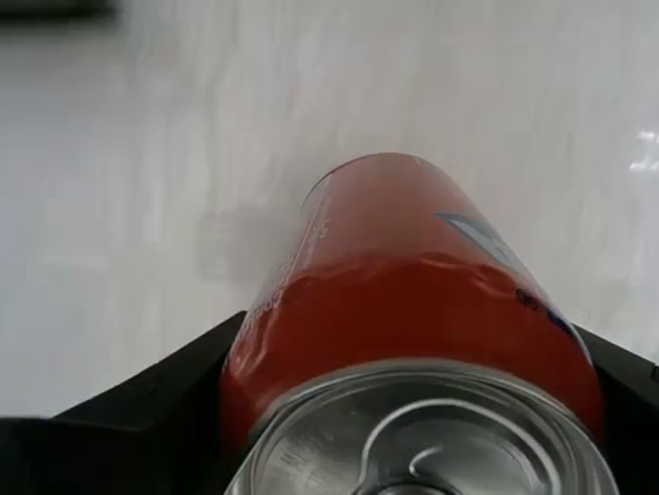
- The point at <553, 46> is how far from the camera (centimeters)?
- 19 centimeters
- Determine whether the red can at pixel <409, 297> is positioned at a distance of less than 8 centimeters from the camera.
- Yes
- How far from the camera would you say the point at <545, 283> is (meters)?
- 0.21 meters
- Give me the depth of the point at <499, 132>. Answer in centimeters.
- 19 centimeters
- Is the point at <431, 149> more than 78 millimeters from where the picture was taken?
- Yes
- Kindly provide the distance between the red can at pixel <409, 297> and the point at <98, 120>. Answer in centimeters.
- 17 centimeters
